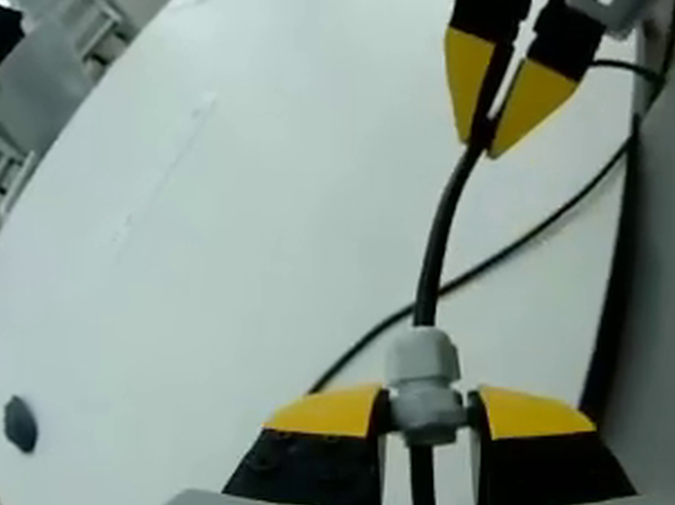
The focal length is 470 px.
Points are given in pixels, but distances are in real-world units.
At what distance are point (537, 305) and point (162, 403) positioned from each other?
1.210ft

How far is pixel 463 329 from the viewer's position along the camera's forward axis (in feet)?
1.13

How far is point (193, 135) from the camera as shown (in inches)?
26.37

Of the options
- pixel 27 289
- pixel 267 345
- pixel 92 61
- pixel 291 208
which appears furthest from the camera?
pixel 92 61

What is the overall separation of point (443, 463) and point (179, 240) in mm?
398

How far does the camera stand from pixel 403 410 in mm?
119

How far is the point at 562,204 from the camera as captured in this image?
1.147ft

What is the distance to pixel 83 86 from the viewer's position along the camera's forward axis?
4.196ft

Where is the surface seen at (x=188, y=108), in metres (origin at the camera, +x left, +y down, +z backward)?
(0.249, -0.224, -0.726)

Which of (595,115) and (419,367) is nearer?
(419,367)

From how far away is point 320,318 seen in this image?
411 mm

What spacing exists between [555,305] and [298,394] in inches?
8.49

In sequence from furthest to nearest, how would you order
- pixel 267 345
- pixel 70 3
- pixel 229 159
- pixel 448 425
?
1. pixel 70 3
2. pixel 229 159
3. pixel 267 345
4. pixel 448 425

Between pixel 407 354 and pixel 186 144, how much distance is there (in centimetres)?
61.8

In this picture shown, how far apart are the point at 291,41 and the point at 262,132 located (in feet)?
0.66

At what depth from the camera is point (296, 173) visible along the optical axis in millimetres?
518

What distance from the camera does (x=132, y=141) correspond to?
0.77 metres

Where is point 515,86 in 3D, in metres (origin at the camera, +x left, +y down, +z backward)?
(-0.062, -0.058, -0.151)

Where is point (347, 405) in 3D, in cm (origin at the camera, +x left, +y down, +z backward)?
(-0.1, 3.5, -10.4)

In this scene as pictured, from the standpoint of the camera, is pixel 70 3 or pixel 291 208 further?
pixel 70 3

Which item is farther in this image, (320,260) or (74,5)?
(74,5)

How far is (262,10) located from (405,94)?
0.47 metres

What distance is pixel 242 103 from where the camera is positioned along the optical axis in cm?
64.9
